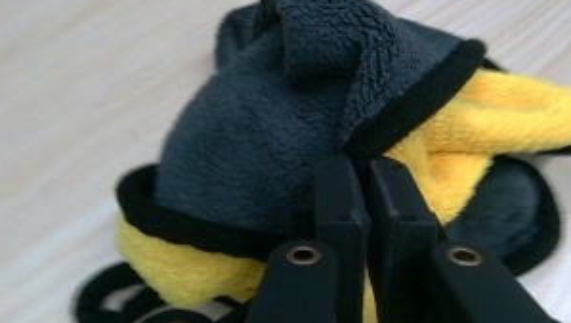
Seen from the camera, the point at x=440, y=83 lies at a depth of 4 in.
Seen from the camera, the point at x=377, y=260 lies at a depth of 3 in.
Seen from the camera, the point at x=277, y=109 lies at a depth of 5 in.
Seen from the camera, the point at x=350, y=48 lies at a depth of 4 in.
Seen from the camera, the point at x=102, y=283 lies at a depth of 6 in.
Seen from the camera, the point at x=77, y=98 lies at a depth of 9 in.
